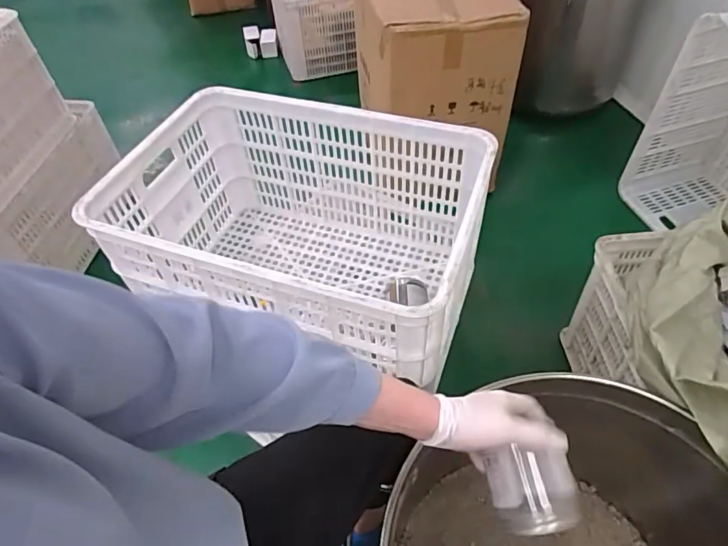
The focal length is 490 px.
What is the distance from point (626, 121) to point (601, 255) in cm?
85.8

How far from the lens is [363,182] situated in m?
1.033

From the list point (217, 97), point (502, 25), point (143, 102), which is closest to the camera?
point (217, 97)

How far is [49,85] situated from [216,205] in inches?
25.07

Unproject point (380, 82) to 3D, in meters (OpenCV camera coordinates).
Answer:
(0.046, -0.547, 1.403)

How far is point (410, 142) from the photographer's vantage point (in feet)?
2.959

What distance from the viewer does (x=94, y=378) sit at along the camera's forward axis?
1.025 feet

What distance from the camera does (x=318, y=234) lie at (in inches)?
45.13

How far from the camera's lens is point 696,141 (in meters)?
1.445

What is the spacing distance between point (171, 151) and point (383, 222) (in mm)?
460

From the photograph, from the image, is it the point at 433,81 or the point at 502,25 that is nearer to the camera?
the point at 502,25

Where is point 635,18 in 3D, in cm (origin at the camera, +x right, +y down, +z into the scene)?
(84.8, -79.4, 152.1)

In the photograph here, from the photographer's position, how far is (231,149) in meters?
1.057

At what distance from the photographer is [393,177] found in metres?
0.994

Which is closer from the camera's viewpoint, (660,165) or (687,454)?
(687,454)

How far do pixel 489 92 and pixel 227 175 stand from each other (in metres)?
0.733

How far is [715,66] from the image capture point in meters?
1.237

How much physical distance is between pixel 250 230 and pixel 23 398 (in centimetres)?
91.8

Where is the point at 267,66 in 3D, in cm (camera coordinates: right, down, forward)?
(-43.5, -92.5, 218.9)

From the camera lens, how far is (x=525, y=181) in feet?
5.960

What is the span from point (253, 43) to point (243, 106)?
1.393 m

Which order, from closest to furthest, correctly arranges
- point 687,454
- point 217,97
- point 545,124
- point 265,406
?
1. point 265,406
2. point 687,454
3. point 217,97
4. point 545,124

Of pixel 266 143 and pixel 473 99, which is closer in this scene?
pixel 266 143
